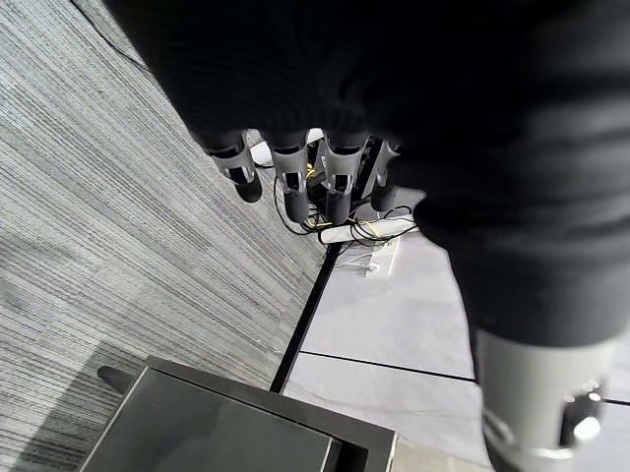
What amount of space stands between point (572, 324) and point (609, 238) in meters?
0.019

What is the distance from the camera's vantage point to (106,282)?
57.7cm

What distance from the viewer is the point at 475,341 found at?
3.06 inches

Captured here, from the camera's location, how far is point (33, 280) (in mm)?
500

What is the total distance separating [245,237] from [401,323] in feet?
1.497

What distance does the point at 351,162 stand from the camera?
0.140m

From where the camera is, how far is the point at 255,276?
2.758 ft

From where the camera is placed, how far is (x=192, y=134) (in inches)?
3.73

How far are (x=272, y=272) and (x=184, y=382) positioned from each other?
0.508 metres

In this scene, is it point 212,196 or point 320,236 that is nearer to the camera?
point 212,196

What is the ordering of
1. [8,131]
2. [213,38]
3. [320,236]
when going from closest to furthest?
[213,38] < [8,131] < [320,236]

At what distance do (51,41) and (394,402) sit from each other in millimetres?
937

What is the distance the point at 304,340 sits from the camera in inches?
35.47

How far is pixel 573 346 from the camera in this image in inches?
2.43

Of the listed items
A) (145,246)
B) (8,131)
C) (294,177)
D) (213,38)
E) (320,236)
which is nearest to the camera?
(213,38)

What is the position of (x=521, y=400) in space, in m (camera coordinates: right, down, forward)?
(0.049, 0.036, 0.076)

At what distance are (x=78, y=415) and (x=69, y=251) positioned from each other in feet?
0.955

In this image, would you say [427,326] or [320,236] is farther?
[320,236]

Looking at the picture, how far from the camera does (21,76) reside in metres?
0.491

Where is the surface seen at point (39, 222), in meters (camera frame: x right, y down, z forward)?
(-0.468, -0.054, 0.510)

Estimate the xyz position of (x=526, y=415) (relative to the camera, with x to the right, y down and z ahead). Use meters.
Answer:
(0.051, 0.040, 0.077)

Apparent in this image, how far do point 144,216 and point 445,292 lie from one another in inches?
27.45

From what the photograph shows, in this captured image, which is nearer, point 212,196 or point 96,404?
point 96,404
